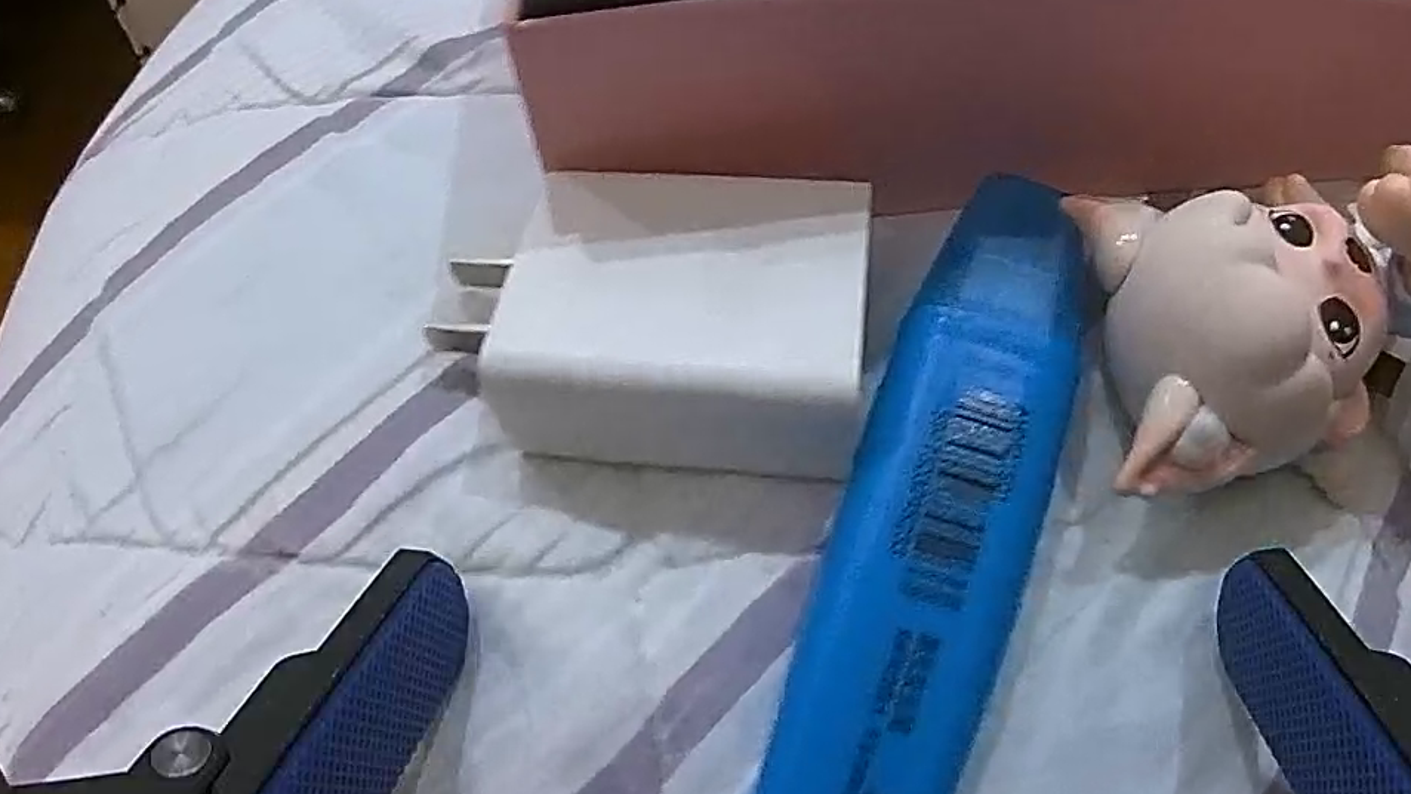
If a spotlight sweeping sideways lit the pig doll located at (1245, 319) first and then the white charger located at (671, 319), which way was it moving, left or right?
Answer:
Left.
The pig doll located at (1245, 319) would end up on which side, right or left, if the picture were turned through 360°?
Answer:
Right.
